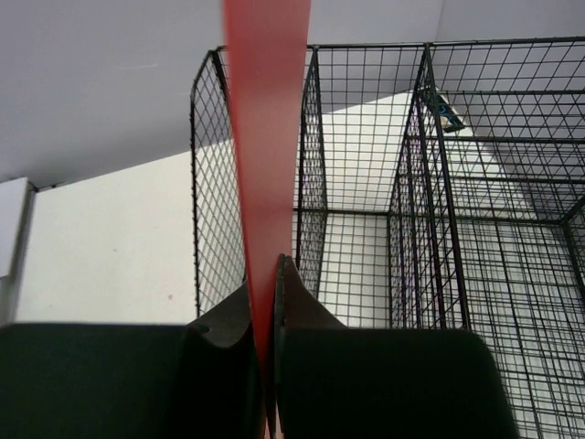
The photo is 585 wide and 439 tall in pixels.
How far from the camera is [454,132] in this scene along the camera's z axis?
0.552 m

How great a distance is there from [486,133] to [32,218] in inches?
28.35

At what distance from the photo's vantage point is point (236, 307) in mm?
91

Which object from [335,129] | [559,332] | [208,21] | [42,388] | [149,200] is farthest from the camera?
[335,129]

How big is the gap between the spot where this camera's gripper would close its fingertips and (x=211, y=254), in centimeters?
35.1

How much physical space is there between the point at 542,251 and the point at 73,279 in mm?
616

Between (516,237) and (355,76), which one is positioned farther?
(355,76)

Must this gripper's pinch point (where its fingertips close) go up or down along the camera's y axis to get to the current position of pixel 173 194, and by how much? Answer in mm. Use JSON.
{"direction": "up", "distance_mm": 64}

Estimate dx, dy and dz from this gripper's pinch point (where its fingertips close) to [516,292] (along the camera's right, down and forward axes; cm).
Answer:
(26.9, 6.2, 26.6)

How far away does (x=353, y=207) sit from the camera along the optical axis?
499 mm

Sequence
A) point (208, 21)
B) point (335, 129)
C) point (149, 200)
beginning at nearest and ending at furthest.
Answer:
point (208, 21)
point (149, 200)
point (335, 129)

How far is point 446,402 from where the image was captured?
30mm

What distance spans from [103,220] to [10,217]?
0.519 ft

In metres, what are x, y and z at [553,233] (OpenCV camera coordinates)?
(0.330, 0.011, 0.448)

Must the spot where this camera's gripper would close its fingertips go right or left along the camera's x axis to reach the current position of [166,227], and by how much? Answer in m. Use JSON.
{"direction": "left", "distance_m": 0.177}

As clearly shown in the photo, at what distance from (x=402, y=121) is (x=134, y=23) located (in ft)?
1.363

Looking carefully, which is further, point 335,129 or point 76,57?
point 335,129

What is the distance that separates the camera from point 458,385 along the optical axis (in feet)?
0.100

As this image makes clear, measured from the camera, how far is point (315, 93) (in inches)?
12.53

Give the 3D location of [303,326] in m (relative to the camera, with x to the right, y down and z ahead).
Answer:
(0.002, 0.022, 0.080)

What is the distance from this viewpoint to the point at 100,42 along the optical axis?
0.469 metres

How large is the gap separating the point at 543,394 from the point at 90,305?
534mm

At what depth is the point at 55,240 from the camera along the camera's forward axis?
530 mm

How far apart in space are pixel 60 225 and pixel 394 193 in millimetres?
498

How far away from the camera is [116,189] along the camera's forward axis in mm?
571

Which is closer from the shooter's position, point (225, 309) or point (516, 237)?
point (225, 309)

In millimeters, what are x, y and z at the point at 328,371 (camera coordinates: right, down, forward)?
(3, 13, 31)
